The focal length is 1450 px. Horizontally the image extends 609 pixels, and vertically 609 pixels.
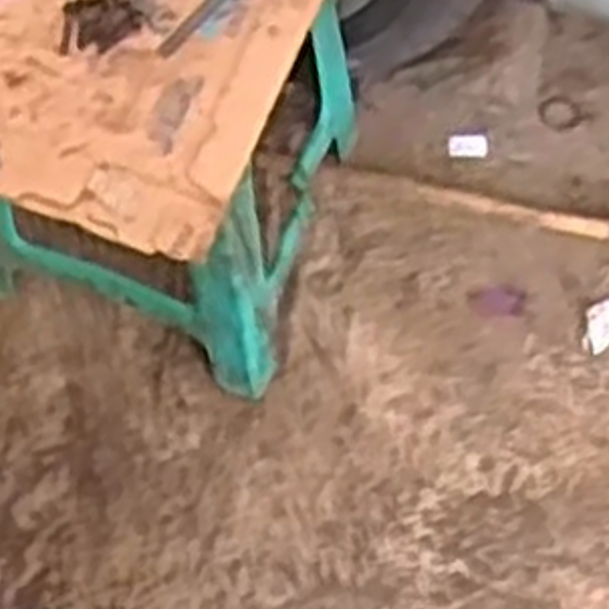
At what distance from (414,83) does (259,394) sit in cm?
35.6

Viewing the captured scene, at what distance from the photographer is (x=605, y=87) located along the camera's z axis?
1.57 m

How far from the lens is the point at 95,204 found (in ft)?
3.32

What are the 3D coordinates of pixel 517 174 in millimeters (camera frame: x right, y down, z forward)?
(221, -134, 1536)

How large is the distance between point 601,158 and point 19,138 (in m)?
0.73

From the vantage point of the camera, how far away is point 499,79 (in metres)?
1.45

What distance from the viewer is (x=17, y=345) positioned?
1.46 meters

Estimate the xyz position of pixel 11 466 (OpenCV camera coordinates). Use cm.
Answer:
(-29.1, 16.0, 141.7)

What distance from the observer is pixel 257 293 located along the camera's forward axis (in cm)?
133.0

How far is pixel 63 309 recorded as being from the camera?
147.2cm

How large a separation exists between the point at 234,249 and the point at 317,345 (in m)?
0.25

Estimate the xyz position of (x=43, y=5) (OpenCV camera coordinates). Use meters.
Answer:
(-0.190, -0.217, 1.068)

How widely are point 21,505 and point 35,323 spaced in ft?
0.62

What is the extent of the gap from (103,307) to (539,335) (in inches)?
17.31

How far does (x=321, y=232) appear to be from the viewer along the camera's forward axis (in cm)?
149.9

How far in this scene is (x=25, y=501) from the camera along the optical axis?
1.40 meters

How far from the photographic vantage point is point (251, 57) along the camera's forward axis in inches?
41.44

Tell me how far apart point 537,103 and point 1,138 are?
708mm
